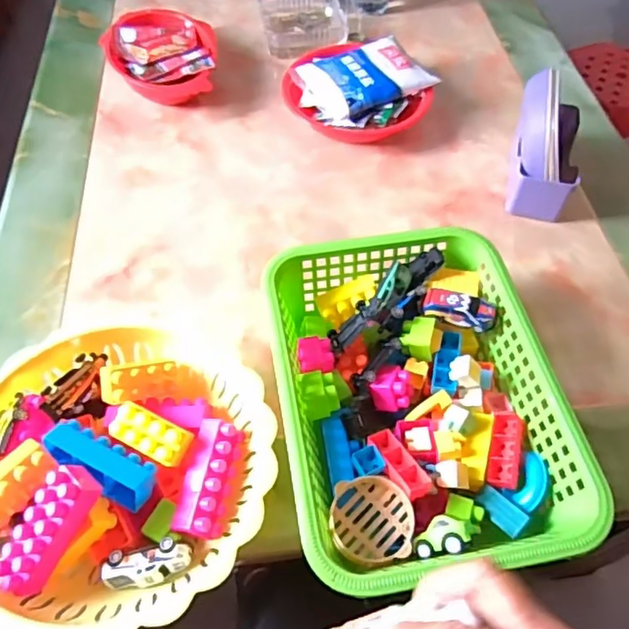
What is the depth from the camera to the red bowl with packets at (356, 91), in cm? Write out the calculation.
Opposite edges: (286, 103), (439, 80)
True size parallel to the image plane ≈ 20.3 cm
Size in the image = √((439 − 286)² + (103 − 80)²) = 155 px
Focal length ≈ 570 px
Depth = focal length × true size ÷ size in the image = 570 × 20.3 ÷ 155 = 74.7 cm
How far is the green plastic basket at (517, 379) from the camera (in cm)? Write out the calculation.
Opposite edges: (345, 239), (406, 592)
True size parallel to the image plane ≈ 30.7 cm
Size in the image = √((406 − 345)² + (592 − 239)²) = 358 px
Depth = focal length × true size ÷ size in the image = 570 × 30.7 ÷ 358 = 48.9 cm
